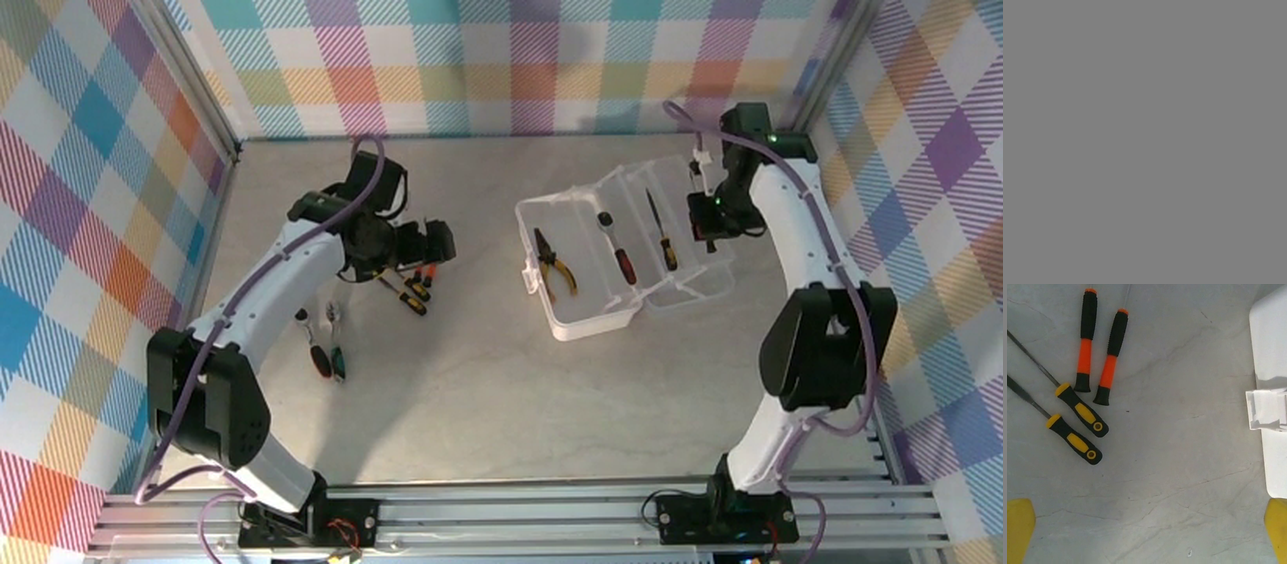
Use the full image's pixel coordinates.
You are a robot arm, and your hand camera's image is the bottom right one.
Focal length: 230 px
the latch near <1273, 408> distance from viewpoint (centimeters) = 25.0
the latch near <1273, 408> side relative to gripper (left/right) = right
